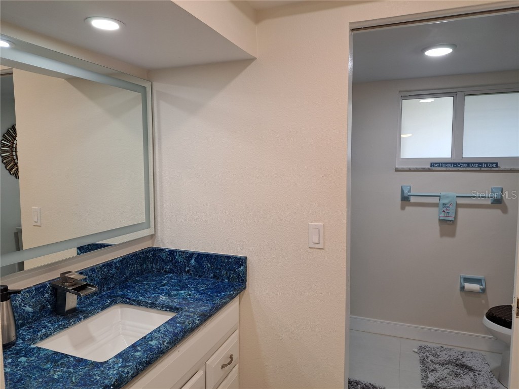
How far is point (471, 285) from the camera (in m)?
2.73
